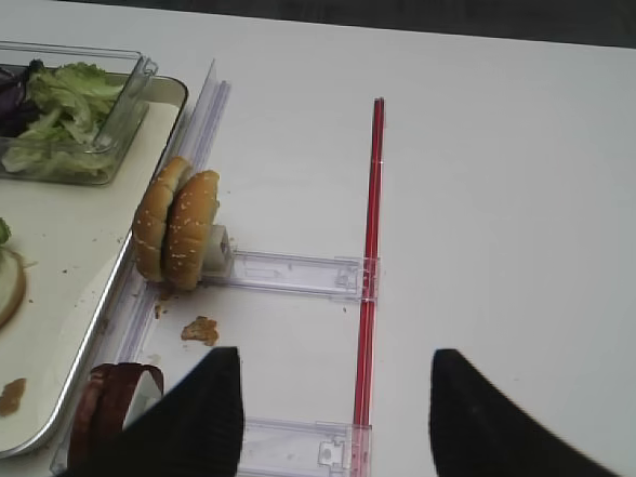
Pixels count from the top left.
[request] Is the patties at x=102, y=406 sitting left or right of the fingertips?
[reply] Left.
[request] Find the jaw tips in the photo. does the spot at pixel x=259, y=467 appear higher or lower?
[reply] Lower.
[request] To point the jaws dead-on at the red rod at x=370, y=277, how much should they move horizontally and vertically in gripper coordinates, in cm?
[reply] Right: 2.8 cm and down: 11.1 cm.
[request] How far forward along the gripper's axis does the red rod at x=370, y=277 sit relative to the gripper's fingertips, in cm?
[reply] 27.3 cm.
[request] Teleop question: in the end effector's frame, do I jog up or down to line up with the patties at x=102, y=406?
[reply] Down.
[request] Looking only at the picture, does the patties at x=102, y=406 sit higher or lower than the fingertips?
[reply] Lower.
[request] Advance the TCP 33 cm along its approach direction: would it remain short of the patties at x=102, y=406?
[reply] No.
